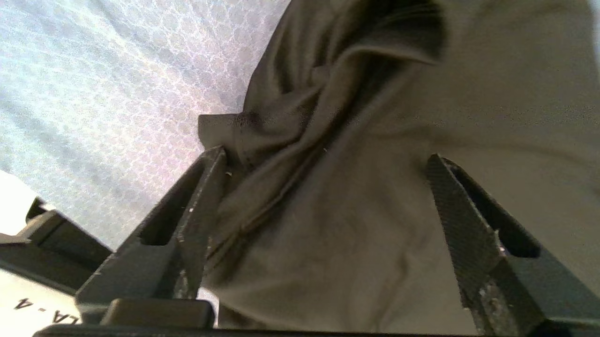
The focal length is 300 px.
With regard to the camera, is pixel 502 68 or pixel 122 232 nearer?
pixel 502 68

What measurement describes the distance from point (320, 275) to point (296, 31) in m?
0.114

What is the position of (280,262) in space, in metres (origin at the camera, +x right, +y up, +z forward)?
(-0.010, -0.046, 0.146)

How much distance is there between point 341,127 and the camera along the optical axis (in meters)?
0.126

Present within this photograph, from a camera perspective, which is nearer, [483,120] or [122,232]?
[483,120]

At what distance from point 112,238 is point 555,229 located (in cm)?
25.7

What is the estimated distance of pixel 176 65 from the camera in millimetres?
143

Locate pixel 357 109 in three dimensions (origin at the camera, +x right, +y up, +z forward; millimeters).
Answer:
(23, 24, 123)

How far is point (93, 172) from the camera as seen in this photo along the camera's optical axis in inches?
6.68

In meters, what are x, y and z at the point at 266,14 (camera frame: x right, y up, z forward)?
(-0.015, 0.068, 0.134)

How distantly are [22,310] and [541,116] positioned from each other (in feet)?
1.289

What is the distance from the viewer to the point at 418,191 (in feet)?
0.462

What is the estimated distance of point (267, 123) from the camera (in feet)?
0.412

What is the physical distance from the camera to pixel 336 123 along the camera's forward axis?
126 mm

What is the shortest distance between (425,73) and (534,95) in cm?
5.2

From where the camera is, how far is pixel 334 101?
0.117 meters

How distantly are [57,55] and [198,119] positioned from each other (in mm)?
67

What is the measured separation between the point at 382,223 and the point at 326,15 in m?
0.095

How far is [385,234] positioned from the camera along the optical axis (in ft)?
0.484

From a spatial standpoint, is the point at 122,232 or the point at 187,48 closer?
the point at 187,48

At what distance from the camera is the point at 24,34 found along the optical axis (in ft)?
0.435
